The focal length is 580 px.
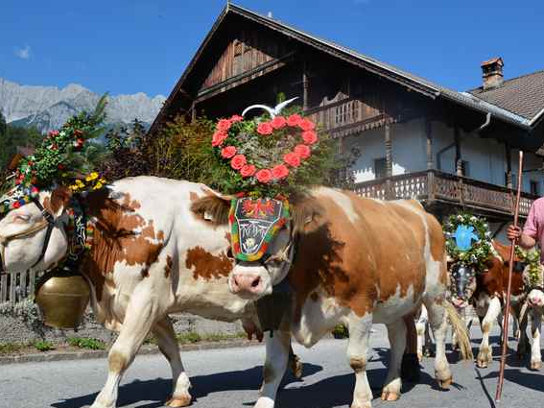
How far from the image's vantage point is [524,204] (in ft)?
75.9

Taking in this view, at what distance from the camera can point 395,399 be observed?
4.96 meters

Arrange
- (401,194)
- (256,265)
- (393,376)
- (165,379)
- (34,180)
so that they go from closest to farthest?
(256,265)
(34,180)
(393,376)
(165,379)
(401,194)

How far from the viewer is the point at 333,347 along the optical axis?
10.0 metres

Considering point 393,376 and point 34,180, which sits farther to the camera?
point 393,376

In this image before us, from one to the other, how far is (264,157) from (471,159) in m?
21.0

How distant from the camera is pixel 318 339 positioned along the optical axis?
4287mm

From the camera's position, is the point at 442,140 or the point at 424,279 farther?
the point at 442,140

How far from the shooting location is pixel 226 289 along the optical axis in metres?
4.56

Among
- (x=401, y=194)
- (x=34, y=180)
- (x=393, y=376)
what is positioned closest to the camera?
(x=34, y=180)

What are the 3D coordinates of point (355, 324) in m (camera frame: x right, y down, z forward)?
(0.60, 0.87, 4.16)

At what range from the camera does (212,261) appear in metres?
4.55

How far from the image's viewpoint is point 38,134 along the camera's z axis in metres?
5.38

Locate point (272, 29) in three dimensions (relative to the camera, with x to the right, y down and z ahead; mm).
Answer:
(42, -6902, 22969)

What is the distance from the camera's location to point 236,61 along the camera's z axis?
25.0 m

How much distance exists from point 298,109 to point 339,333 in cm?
847

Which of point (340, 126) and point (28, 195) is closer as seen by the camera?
point (28, 195)

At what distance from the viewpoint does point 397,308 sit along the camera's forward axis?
16.0 feet

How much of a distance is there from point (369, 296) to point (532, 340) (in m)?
4.49

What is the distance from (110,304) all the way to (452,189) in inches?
655

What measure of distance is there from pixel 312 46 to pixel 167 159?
10.2 meters

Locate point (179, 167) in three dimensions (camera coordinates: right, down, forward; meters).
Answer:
(-2.07, -0.82, 13.11)

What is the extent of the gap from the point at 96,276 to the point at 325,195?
1890mm
